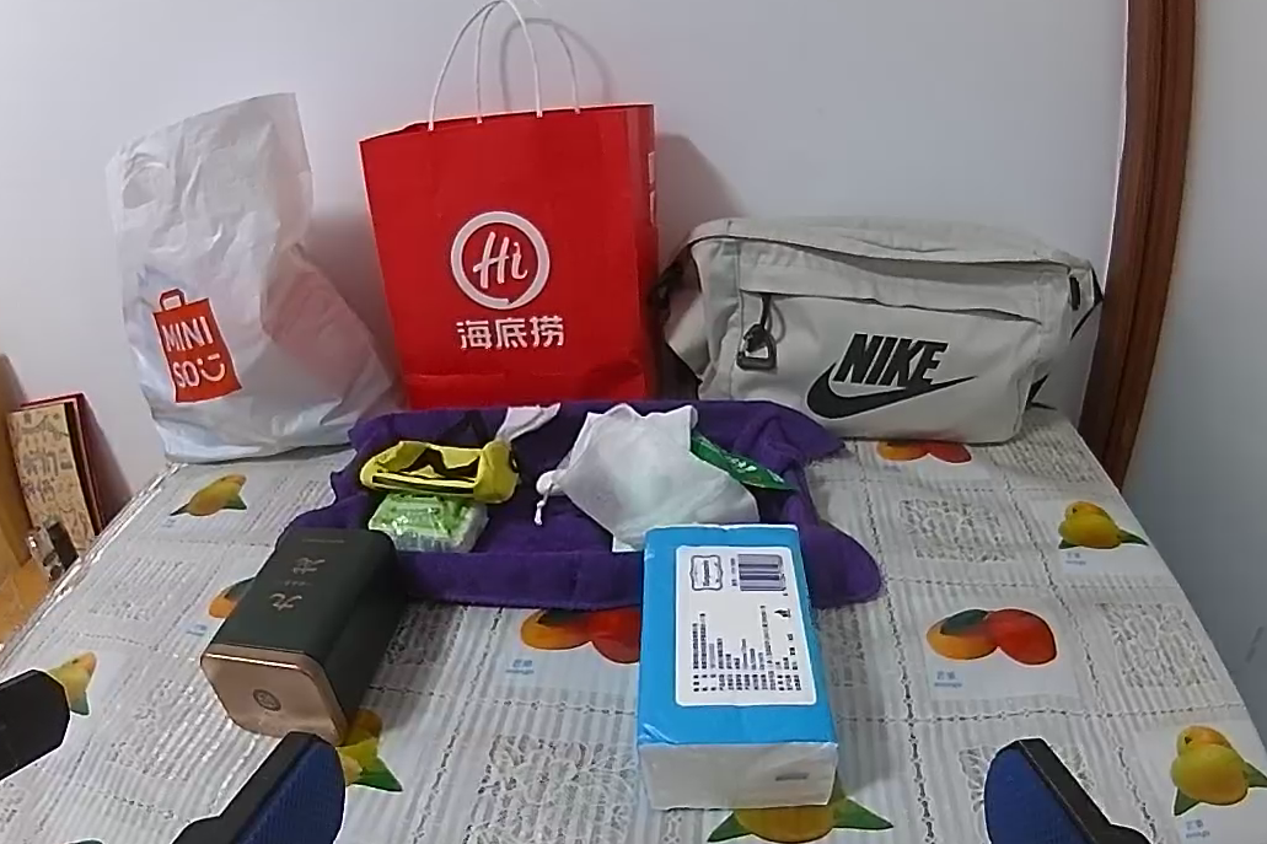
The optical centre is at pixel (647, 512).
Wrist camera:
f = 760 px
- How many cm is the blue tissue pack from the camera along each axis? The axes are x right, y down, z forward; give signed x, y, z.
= (3.2, 6.4, 35.2)
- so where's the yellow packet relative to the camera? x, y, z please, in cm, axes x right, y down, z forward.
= (-16.8, -3.9, 53.7)
